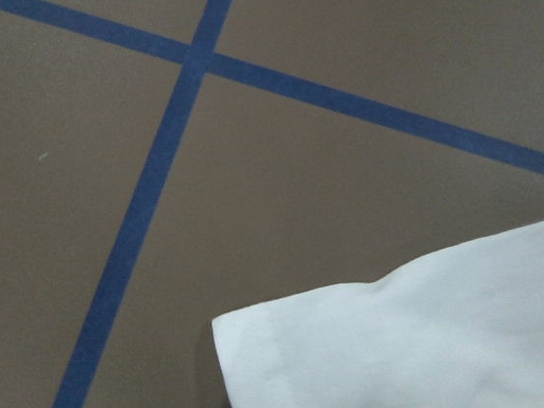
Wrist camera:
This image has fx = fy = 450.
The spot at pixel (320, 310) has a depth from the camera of 16.8 centimetres.
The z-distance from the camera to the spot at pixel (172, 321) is 16.8 centimetres.
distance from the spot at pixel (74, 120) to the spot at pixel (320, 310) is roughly 12.3 centimetres
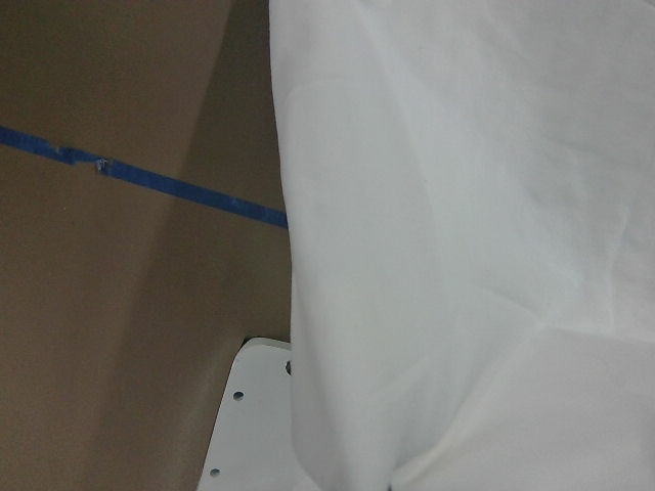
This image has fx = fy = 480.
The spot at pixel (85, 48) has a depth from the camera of 27.1 centimetres.
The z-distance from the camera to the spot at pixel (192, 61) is 27.9 centimetres.
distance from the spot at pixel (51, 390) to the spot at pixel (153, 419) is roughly 6.7 centimetres
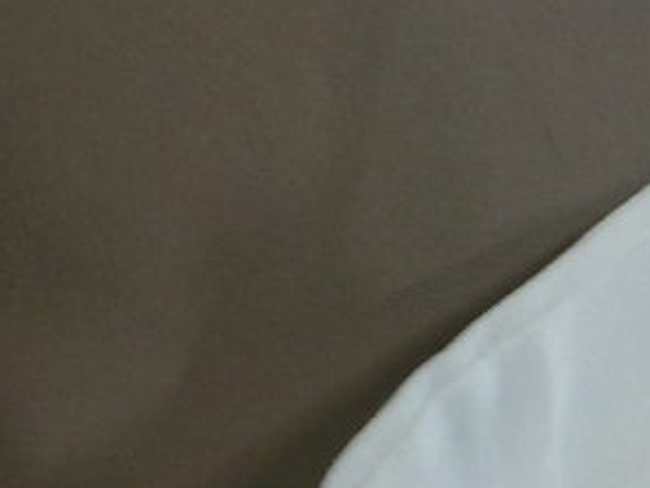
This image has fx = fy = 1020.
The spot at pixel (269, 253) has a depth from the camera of 16.5 centimetres.
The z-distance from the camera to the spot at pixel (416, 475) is 16.3 centimetres.
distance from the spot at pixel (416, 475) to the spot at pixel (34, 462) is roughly 5.9 centimetres
